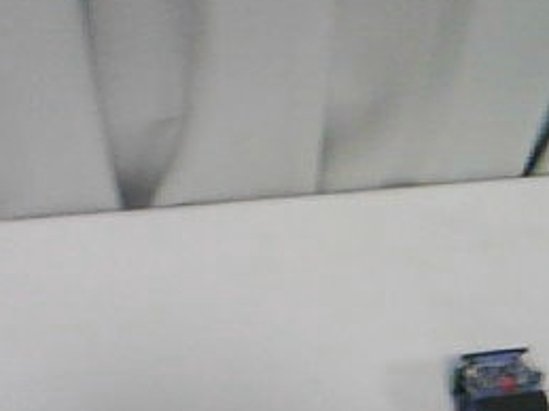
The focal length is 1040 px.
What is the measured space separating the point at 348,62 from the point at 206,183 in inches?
3.57

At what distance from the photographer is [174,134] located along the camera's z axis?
1.598ft

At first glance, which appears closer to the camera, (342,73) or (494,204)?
(342,73)

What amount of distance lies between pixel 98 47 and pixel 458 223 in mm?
214

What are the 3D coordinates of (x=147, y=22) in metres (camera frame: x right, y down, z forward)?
(-0.052, -0.076, 0.443)

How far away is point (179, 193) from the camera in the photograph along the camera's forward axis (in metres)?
0.51

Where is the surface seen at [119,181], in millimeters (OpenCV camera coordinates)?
(-75, -12, 517)

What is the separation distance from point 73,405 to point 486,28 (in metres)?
0.25

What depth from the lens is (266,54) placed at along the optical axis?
0.44 m

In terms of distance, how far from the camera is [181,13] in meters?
0.43

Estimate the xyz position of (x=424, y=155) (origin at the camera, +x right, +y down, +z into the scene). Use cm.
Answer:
(7.6, -2.5, 52.4)

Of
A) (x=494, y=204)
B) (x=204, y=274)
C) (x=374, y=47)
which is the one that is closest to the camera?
(x=374, y=47)

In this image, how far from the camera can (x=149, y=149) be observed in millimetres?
497

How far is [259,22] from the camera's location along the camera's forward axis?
16.71 inches

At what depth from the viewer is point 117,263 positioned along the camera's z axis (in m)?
0.52

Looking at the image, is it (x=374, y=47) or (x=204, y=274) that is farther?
(x=204, y=274)

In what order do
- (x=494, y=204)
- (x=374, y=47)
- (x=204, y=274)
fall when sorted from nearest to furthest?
(x=374, y=47), (x=204, y=274), (x=494, y=204)

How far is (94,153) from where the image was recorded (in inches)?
19.12

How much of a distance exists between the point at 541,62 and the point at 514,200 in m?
0.11

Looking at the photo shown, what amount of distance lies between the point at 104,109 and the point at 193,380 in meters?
0.13

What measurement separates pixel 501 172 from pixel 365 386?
0.467 feet

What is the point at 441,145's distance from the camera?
0.52 m

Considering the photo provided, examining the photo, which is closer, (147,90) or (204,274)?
(147,90)
